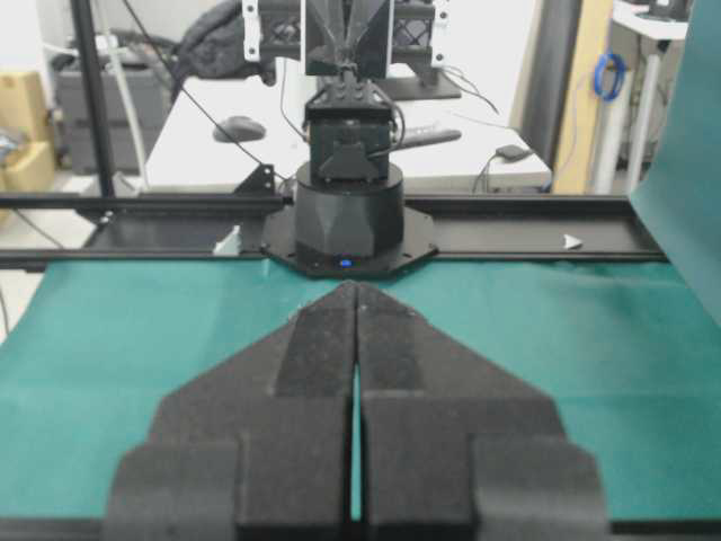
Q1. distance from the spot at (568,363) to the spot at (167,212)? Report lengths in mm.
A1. I get 549 millimeters.

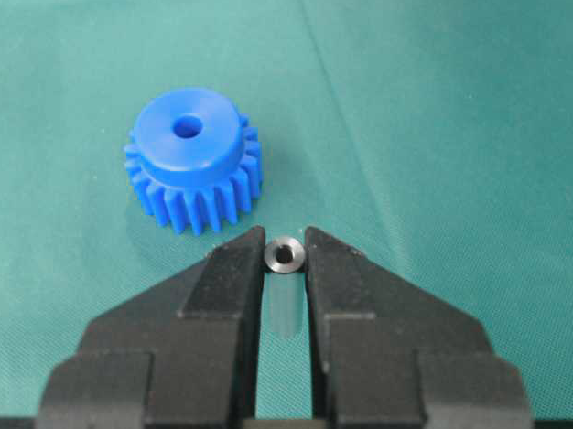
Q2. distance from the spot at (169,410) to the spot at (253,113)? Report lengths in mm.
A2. I get 269 millimeters.

